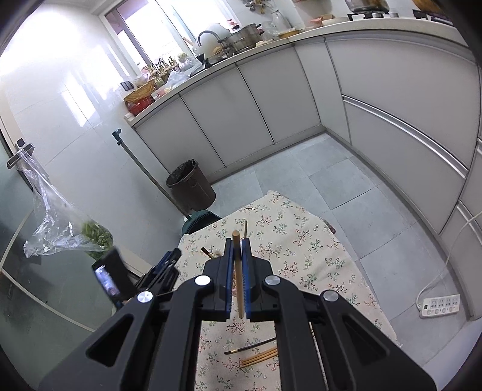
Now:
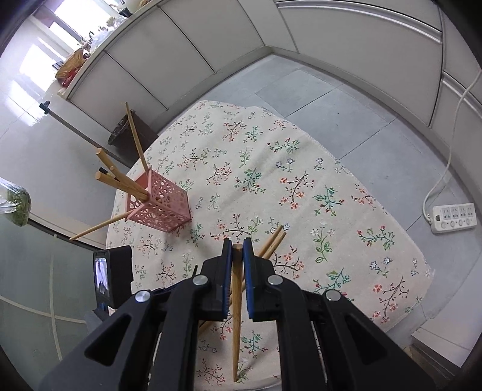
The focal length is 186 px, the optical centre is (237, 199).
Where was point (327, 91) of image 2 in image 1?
[369, 188]
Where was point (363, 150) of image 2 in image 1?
[384, 250]
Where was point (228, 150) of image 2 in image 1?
[296, 252]
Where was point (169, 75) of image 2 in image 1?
[234, 136]
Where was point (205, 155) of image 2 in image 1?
[278, 250]
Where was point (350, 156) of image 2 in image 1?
[373, 254]
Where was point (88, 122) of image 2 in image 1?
[149, 156]
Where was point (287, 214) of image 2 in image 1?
hidden
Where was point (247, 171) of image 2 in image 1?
[309, 274]
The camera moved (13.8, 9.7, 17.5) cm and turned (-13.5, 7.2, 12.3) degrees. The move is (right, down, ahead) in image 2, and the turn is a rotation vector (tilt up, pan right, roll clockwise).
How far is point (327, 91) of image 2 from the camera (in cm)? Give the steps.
In image 1: (369, 188)
Lens distortion: too large to triangulate
Depth ~ 64.1 cm
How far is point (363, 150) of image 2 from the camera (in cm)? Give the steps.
In image 1: (384, 250)
Lens distortion: too large to triangulate
Depth ~ 47.9 cm
